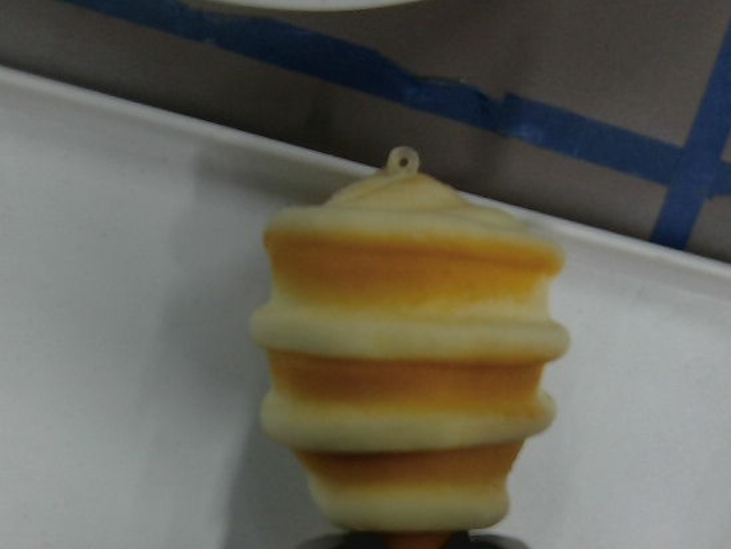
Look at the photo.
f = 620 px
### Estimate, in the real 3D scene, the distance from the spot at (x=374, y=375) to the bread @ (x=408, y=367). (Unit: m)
0.006 m

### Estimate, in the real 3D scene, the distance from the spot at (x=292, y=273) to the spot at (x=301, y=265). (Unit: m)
0.003 m

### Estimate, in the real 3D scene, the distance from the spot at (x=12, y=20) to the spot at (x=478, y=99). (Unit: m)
0.111 m

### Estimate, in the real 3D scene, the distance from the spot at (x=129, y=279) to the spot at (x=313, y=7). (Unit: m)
0.081 m

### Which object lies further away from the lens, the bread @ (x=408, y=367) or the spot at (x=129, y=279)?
the spot at (x=129, y=279)

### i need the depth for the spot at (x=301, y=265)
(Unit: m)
0.111 m

